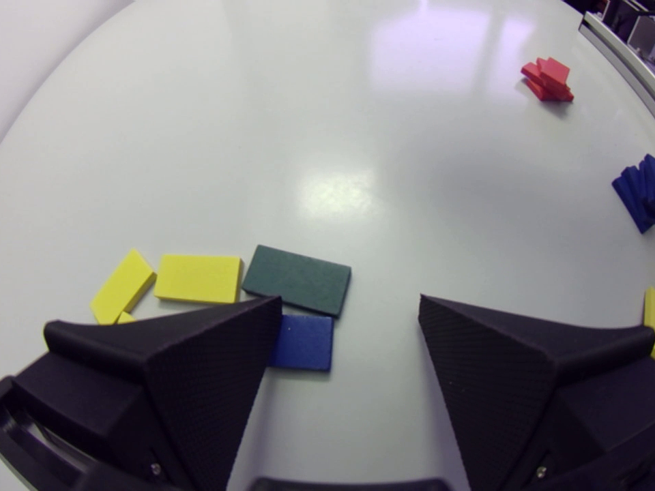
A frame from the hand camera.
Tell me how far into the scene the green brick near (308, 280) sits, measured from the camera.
4.8 in.
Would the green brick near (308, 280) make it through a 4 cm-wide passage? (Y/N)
Y.
